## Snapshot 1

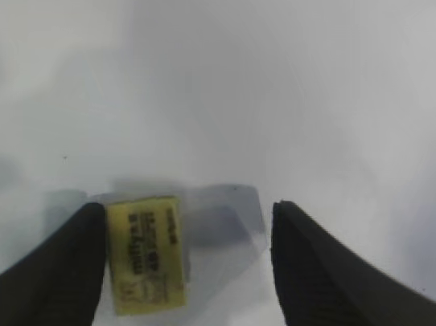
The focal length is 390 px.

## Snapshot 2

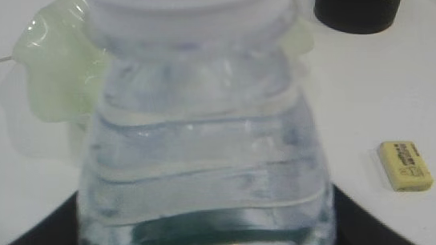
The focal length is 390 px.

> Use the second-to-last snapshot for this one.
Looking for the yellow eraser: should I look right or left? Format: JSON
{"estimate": "left"}
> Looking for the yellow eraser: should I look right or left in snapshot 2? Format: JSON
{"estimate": "right"}
